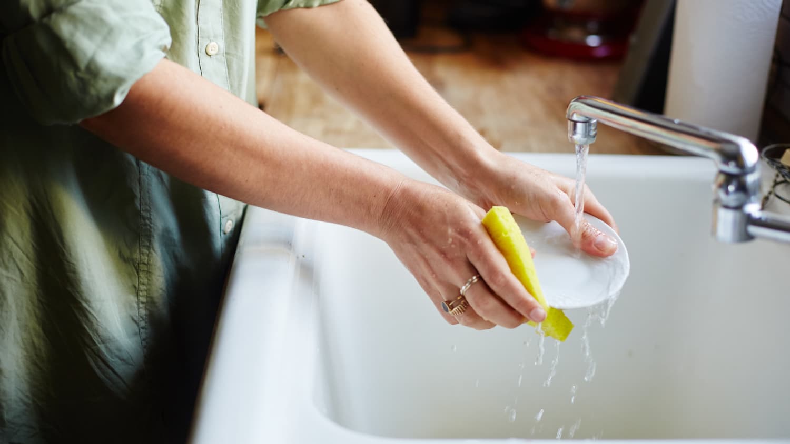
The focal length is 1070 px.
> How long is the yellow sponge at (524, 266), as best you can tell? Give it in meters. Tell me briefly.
Roughly 0.111 m at its longest.
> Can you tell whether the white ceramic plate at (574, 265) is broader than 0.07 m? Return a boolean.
true
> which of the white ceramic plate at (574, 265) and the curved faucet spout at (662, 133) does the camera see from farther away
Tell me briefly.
The white ceramic plate.
